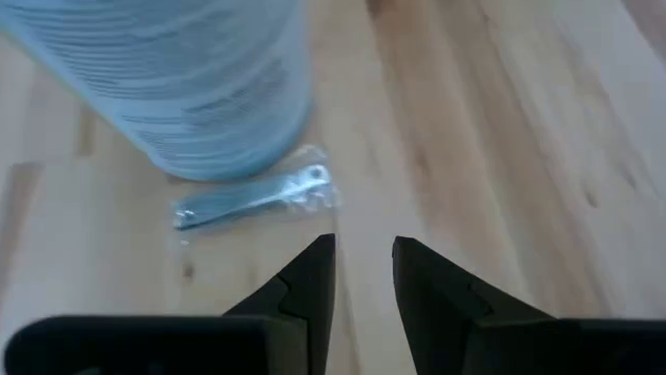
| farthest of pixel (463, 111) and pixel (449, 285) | Pixel (463, 111) |
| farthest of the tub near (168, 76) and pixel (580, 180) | Pixel (580, 180) |
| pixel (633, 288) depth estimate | 6.5 inches |
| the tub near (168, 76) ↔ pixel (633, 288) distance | 8.9 inches |
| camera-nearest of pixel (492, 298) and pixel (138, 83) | Pixel (492, 298) |
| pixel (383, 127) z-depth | 7.8 inches |
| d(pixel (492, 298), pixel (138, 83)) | 4.6 inches |
